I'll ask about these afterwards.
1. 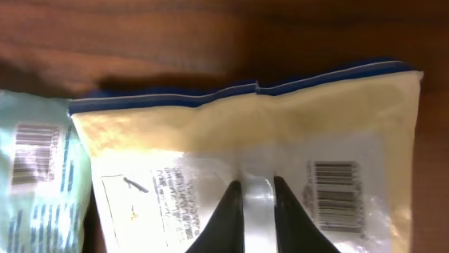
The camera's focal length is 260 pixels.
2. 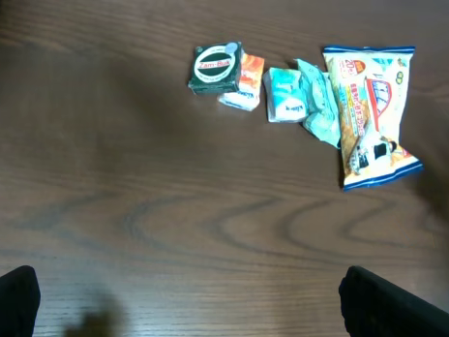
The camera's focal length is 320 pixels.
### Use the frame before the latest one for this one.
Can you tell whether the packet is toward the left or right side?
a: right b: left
b

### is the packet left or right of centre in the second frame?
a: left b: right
b

